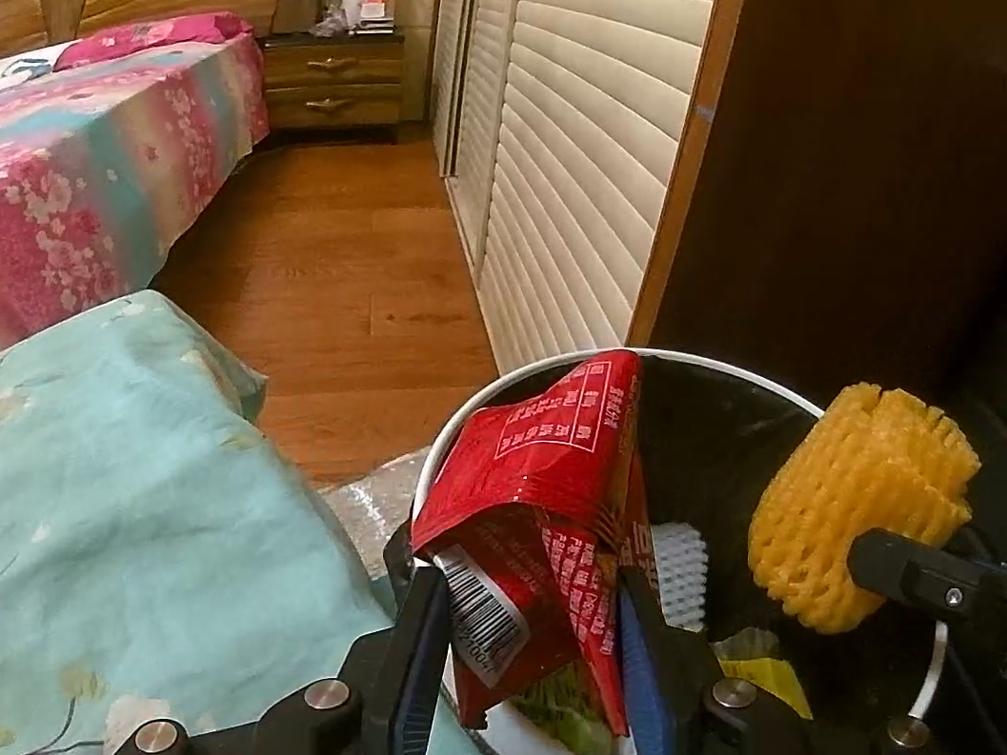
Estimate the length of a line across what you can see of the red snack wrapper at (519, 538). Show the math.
Actual size ≈ 4.2 cm
Endpoints: (413, 534), (620, 542)
Size in pixels = √((620 − 413)² + (542 − 534)²) = 207 px
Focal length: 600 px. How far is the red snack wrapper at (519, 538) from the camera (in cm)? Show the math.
Depth = focal length × actual size ÷ size in pixels = 600 × 4.2 ÷ 207 = 12.2 cm
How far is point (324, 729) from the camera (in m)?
0.070
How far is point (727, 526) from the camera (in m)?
0.290
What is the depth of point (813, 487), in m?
0.166
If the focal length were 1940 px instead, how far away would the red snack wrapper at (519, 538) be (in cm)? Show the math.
Depth = focal length × actual size ÷ size in pixels = 1940 × 4.2 ÷ 207 = 39.4 cm
